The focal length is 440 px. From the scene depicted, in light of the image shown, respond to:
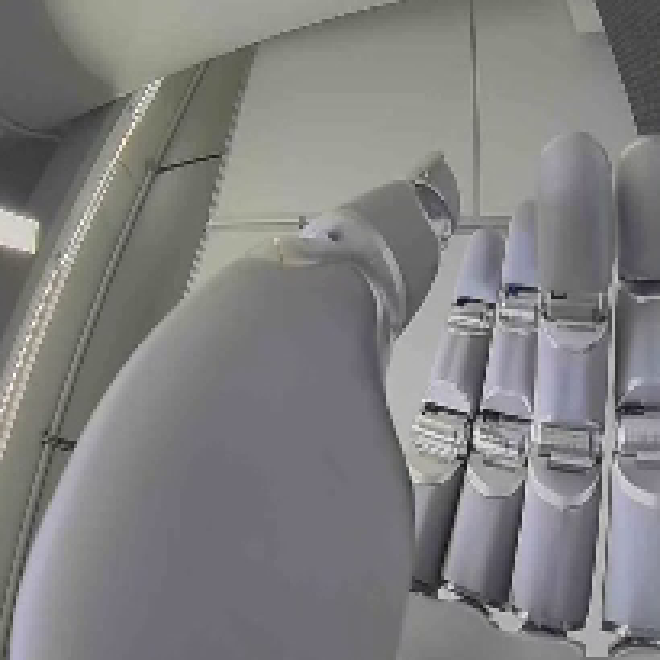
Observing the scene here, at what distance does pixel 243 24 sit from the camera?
4.471 ft

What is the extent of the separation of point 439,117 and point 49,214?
1596mm

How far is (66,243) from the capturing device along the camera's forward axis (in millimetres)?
1608

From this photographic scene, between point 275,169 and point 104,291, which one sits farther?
point 104,291

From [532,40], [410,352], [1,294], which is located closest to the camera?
[410,352]

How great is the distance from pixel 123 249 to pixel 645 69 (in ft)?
6.98

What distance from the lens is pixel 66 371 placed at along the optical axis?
1.79 m

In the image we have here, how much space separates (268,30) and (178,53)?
14.56 inches

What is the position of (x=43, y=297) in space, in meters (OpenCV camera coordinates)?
(-1.141, -0.105, 1.530)

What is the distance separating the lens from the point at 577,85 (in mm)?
1145

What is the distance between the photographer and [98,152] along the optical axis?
1710 mm

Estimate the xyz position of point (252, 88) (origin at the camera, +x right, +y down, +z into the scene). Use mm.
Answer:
(-292, -716, 1516)

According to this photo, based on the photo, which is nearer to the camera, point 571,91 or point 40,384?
point 571,91

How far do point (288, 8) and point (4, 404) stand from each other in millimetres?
1512

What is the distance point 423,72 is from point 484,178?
1.351 ft

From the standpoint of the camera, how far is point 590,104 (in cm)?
110.9

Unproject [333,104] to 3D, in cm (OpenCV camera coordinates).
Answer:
(0.6, -59.8, 137.4)

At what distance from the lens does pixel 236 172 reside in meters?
1.40

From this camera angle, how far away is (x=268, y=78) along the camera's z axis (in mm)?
1524

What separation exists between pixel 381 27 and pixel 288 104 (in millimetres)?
425

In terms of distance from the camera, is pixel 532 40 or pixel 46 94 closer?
pixel 532 40

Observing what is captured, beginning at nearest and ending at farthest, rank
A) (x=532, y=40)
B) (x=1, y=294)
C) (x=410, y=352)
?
(x=410, y=352) → (x=532, y=40) → (x=1, y=294)

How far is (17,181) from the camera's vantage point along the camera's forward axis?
1794mm
